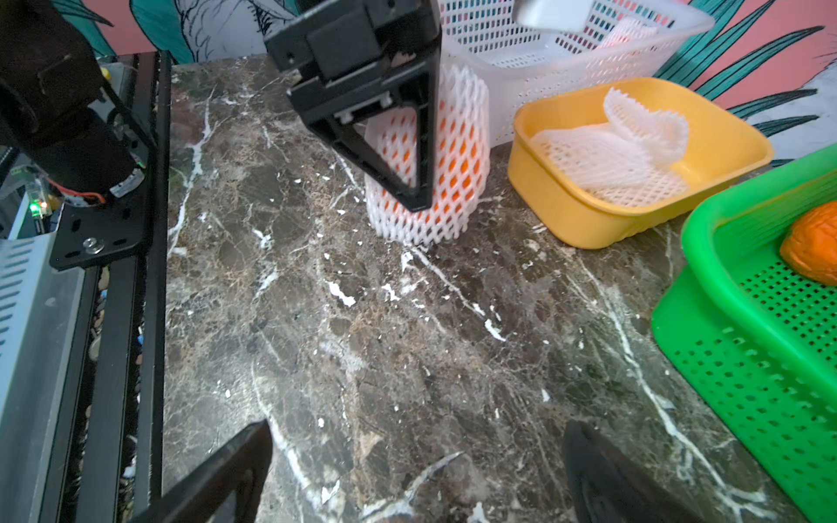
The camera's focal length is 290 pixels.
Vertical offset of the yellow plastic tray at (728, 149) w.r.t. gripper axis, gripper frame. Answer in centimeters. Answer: 5.5 up
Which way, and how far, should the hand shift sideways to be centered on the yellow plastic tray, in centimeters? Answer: 33.3 right
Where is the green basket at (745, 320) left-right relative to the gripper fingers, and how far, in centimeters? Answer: 17.2 right
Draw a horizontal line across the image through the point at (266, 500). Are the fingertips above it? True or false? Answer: True
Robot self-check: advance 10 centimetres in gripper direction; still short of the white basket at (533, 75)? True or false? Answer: True
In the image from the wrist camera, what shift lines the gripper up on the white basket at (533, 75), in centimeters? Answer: 11.4 right, 11.9 up
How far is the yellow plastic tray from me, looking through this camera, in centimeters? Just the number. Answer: 31.3
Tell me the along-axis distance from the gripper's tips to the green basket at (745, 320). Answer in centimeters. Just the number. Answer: 6.5
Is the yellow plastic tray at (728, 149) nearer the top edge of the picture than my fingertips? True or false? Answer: True
